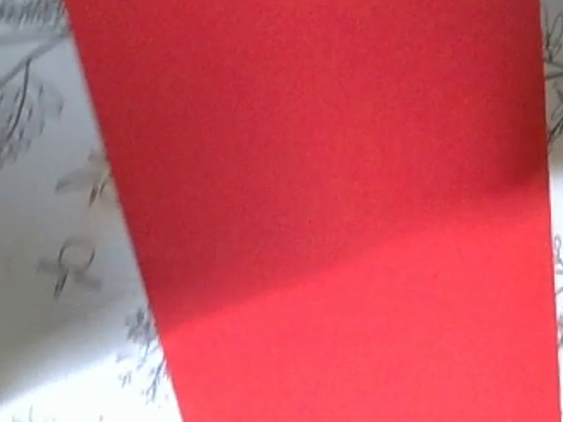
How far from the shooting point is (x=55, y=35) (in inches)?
4.21

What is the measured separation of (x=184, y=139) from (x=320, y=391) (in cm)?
6.1

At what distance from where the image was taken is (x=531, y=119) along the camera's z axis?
0.528 ft

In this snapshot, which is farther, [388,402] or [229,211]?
[388,402]

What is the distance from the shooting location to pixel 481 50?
15.1 cm

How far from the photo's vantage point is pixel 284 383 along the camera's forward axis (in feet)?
0.45

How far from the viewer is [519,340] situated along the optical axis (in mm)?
170

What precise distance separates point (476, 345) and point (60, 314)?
100 mm

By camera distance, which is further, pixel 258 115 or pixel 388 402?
pixel 388 402

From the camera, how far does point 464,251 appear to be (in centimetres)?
15.7

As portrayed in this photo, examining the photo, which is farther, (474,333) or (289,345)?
(474,333)

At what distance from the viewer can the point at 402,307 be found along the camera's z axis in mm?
150

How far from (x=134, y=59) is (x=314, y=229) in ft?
0.16

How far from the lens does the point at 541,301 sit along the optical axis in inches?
6.78

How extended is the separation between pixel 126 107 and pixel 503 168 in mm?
89

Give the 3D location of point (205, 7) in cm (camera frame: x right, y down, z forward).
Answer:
(-1.3, -3.5, 11.9)

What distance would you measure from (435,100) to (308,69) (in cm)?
3.2

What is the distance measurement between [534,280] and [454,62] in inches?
2.33

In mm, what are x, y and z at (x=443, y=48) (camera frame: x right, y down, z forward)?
(33, -33, 146)

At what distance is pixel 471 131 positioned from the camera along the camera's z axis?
15.2 cm

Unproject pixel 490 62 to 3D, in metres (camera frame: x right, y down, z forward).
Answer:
(0.045, -0.031, 0.152)
